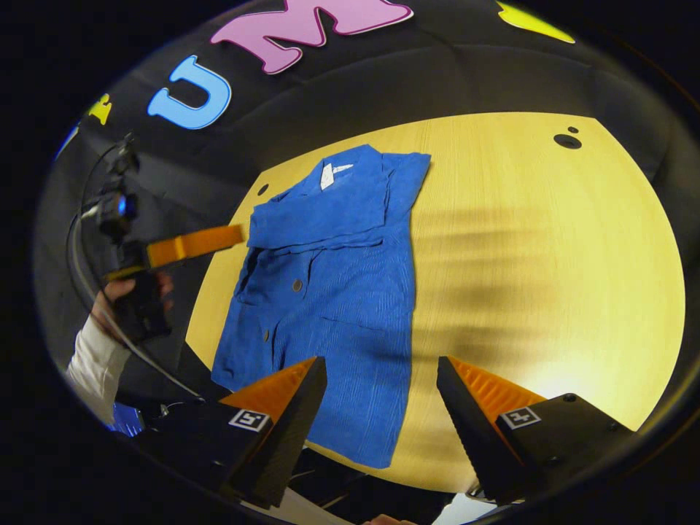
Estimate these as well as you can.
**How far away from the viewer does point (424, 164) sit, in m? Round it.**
0.35 meters

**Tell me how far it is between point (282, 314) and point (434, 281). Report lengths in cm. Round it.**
25 centimeters

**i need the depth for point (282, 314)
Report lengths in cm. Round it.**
37 centimeters

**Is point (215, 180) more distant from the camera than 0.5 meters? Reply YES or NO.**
YES

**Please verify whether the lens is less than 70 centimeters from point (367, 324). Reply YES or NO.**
YES

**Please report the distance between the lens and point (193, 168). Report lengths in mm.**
794 millimeters

